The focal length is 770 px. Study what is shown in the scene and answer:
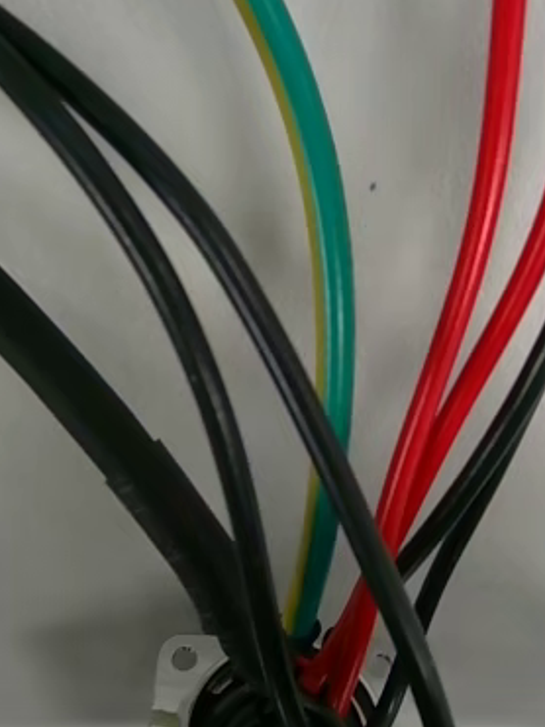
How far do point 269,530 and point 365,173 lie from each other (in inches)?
1.70

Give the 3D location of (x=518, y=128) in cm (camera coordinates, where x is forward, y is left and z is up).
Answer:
(7.0, -2.2, 2.1)

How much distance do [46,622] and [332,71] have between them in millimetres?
75

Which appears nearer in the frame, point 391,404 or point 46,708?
point 391,404

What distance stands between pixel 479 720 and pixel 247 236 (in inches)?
2.82

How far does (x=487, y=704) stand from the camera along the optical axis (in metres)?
0.097

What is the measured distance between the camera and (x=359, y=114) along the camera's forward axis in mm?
68

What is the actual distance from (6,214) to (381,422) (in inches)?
1.68

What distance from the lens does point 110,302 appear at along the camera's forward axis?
0.080 meters

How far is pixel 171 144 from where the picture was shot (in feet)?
0.236

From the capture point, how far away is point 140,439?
2.62 inches

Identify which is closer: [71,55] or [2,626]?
[71,55]

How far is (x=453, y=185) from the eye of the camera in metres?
0.070

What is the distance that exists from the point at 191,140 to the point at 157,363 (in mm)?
24

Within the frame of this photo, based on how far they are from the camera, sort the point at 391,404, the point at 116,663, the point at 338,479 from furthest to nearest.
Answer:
1. the point at 116,663
2. the point at 391,404
3. the point at 338,479

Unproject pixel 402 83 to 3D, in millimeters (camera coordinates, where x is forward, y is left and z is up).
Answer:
(67, -11, 24)

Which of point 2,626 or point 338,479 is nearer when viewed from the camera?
point 338,479

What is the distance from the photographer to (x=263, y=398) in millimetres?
84

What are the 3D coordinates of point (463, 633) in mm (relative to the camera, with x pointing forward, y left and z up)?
(92, -24, -34)

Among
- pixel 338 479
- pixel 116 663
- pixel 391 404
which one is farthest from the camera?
pixel 116 663

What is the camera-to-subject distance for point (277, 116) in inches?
2.77

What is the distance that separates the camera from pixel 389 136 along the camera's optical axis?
69 mm
